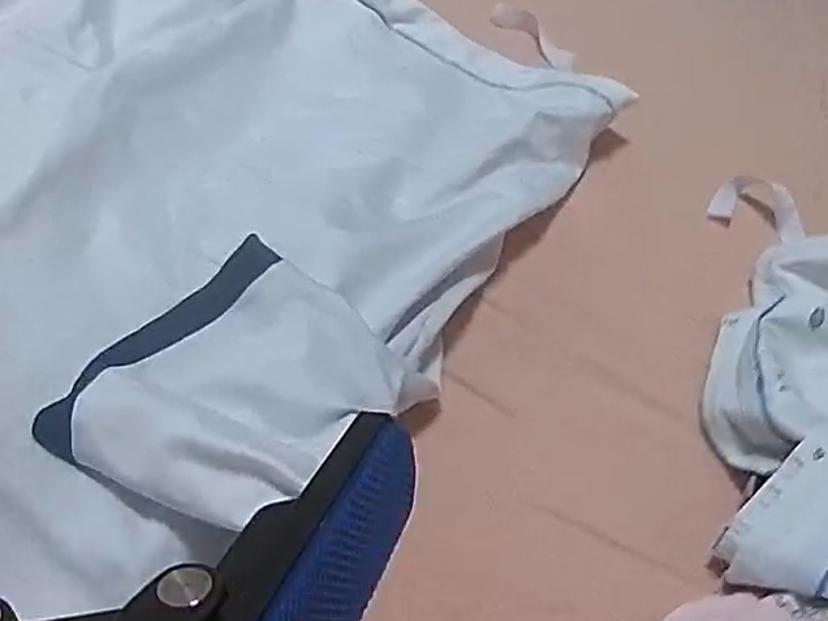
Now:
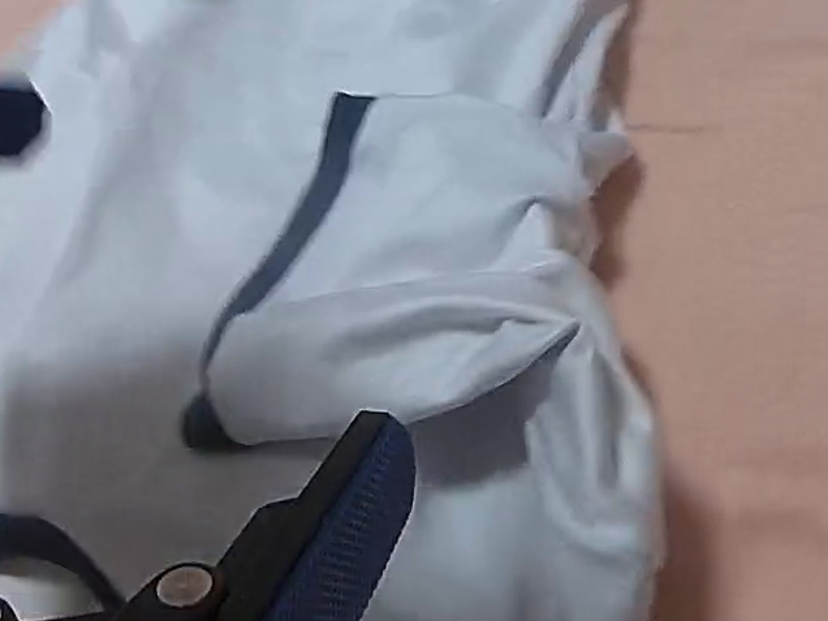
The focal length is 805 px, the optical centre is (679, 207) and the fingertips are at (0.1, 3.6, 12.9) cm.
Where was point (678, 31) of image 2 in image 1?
[521, 311]
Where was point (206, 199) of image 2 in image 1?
[115, 238]
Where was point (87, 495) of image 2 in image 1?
out of view
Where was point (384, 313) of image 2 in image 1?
[219, 441]
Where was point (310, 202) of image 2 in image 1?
[194, 305]
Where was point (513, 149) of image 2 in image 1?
[356, 362]
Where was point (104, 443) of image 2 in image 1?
out of view
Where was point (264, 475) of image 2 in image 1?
[84, 489]
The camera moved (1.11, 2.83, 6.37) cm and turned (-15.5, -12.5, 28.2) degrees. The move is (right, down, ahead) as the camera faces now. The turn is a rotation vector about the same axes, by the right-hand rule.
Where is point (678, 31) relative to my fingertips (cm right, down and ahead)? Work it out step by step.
Match in image 1: (521, 311)
Lens distortion: too large to triangulate
Depth ≈ 29.1 cm
Right of the camera = (x − centre x) × depth / focal length = (678 − 679) × 29.1 / 805 = 0.0 cm
Down from the camera = (y − centre y) × depth / focal length = (31 − 207) × 29.1 / 805 = -6.4 cm
Offset = (right, down, depth) − fingertips = (0.0, -6.4, 29.1) − (0.1, 3.6, 12.9) = (-0.1, -10.0, 16.2) cm
Between the fingers? no
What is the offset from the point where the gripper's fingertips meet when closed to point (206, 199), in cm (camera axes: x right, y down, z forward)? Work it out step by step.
Match in image 1: (115, 238)
Lens distortion: too large to triangulate
Depth ≈ 21.9 cm
Right of the camera ≈ -14.7 cm
Down from the camera ≈ -0.2 cm
Offset = (right, down, depth) − fingertips = (-14.7, -0.2, 21.9) − (0.1, 3.6, 12.9) = (-14.8, -3.8, 9.0) cm
Between the fingers? no
